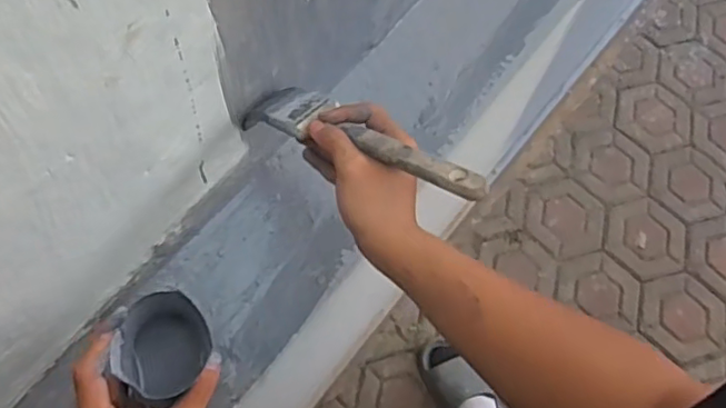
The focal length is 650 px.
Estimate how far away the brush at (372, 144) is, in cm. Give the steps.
Opposite edges: (249, 107), (487, 181)
Actual size parallel to the image plane: about 20.8 cm
Size in the image = sqrt((487 - 249)^2 + (181 - 107)^2) = 249 px
Distance = focal length * actual size / size in the image = 650 * 20.8 / 249 = 54.3 cm
